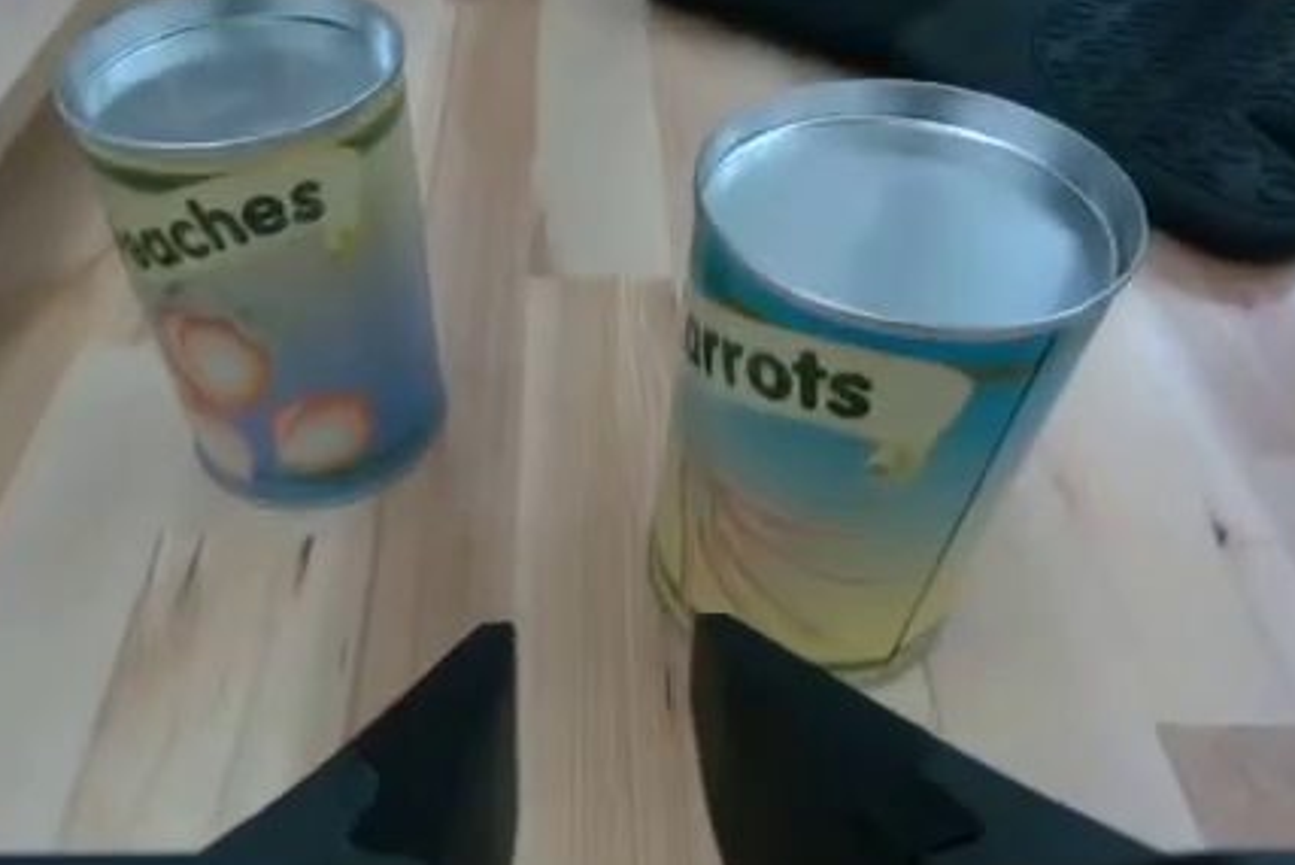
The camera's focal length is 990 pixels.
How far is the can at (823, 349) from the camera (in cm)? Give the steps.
True size ≈ 5.8 cm
Endpoints: (685, 298), (1034, 429)
Apparent size = √((1034 - 685)² + (429 - 298)²) = 373 px
Distance from the camera = focal length · true size / apparent size = 990 · 5.8 / 373 = 15.4 cm
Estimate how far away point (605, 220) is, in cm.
31.8
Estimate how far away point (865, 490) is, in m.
0.16
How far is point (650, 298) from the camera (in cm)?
29.2
